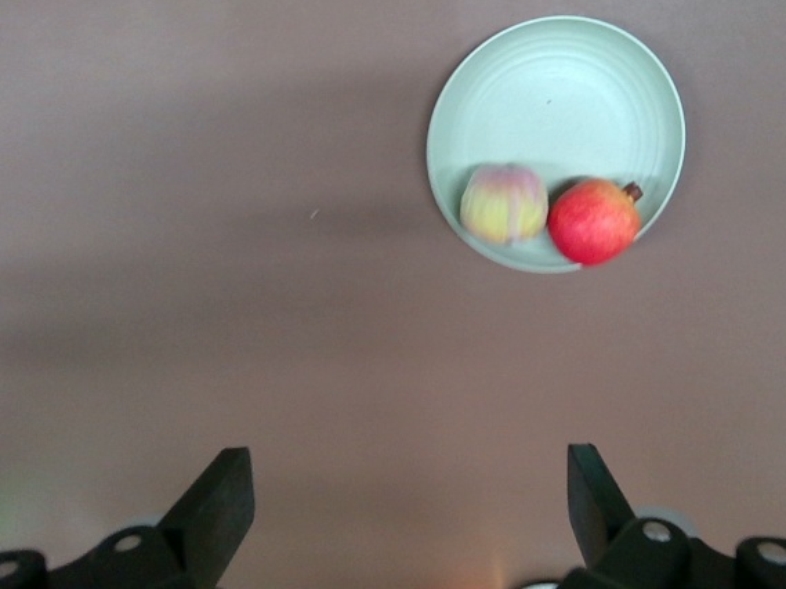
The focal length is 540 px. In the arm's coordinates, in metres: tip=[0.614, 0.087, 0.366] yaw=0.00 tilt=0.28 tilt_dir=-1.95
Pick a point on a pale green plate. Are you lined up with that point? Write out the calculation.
Pale green plate: pixel (562, 97)
Where the gripper would land: (467, 192)
Gap right in the picture ≈ 0.081 m
Gap up in the picture ≈ 0.076 m
Picture right, in the arm's axes = (cos(yaw), sin(yaw)) = (cos(0.00), sin(0.00)) = (1.000, 0.000)
Picture up, in the arm's axes = (-sin(yaw), cos(yaw)) = (0.000, 1.000)
Move = gap right × picture right + gap up × picture up = 0.081 × (1.000, 0.000) + 0.076 × (0.000, 1.000) = (0.081, 0.076) m
New position = tip + move = (0.614, 0.087) + (0.081, 0.076) = (0.695, 0.163) m
Length of the move = √(0.081² + 0.076²) = 0.111 m
Lined up (within 0.02 m)? 0.111 ≥ 0.02, so no
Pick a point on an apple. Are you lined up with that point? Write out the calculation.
Apple: pixel (504, 202)
Where the gripper would land: (467, 192)
Gap right in the picture ≈ 0.032 m
Gap up in the picture ≈ -0.004 m
Picture right, in the arm's axes = (cos(yaw), sin(yaw)) = (cos(0.00), sin(0.00)) = (1.000, 0.000)
Picture up, in the arm's axes = (-sin(yaw), cos(yaw)) = (0.000, 1.000)
Move = gap right × picture right + gap up × picture up = 0.032 × (1.000, 0.000) + (-0.004) × (0.000, 1.000) = (0.032, -0.004) m
New position = tip + move = (0.614, 0.087) + (0.032, -0.004) = (0.646, 0.083) m
Length of the move = √(0.032² + (-0.004)²) = 0.032 m
Lined up (within 0.02 m)? 0.032 ≥ 0.02, so no
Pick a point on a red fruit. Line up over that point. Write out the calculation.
Red fruit: pixel (594, 223)
Where the gripper would land: (467, 192)
Gap right in the picture ≈ 0.107 m
Gap up in the picture ≈ -0.019 m
Picture right, in the arm's axes = (cos(yaw), sin(yaw)) = (cos(0.00), sin(0.00)) = (1.000, 0.000)
Picture up, in the arm's axes = (-sin(yaw), cos(yaw)) = (0.000, 1.000)
Move = gap right × picture right + gap up × picture up = 0.107 × (1.000, 0.000) + (-0.019) × (0.000, 1.000) = (0.107, -0.019) m
New position = tip + move = (0.614, 0.087) + (0.107, -0.019) = (0.721, 0.068) m
Length of the move = √(0.107² + (-0.019)²) = 0.109 m
Lined up to begin with (within 0.02 m)? 0.109 ≥ 0.02, so no
